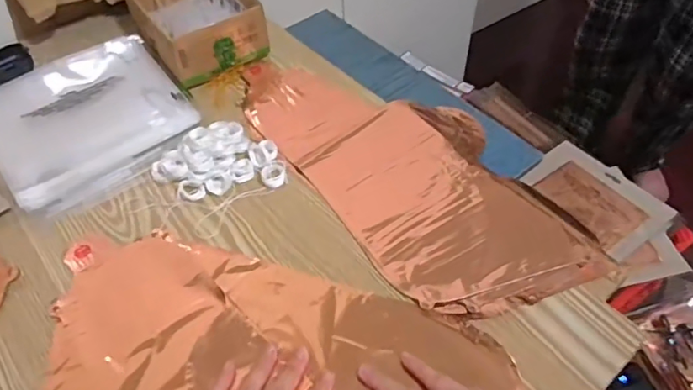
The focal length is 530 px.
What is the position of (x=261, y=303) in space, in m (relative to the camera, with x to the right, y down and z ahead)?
(-0.075, 0.096, 0.469)

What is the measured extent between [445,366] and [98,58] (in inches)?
22.66

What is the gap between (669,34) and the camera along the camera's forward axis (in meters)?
1.066

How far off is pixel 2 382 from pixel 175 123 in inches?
11.98

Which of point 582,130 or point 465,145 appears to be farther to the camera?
point 582,130

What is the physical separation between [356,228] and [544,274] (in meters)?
0.179

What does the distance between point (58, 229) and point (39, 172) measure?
8.0 centimetres

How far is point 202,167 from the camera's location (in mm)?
556

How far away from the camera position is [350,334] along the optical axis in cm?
44.5

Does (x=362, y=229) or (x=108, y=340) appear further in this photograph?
(x=362, y=229)

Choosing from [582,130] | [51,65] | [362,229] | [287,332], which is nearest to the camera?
[287,332]

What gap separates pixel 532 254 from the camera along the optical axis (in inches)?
19.51

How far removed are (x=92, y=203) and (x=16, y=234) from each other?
0.244 feet

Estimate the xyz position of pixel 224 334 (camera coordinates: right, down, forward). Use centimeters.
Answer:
(-10.4, 11.9, 45.1)

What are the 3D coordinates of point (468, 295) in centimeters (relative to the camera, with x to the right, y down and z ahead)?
(10.8, 8.9, 46.8)

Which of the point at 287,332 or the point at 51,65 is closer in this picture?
the point at 287,332

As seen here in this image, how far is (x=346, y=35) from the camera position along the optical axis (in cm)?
73.8

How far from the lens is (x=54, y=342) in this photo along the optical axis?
455 mm

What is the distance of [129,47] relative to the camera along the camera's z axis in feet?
2.293

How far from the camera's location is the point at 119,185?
56.4 cm

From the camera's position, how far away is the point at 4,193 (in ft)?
1.803

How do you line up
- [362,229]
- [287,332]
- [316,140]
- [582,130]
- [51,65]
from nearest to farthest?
[287,332] → [362,229] → [316,140] → [51,65] → [582,130]

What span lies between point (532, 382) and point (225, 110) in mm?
435
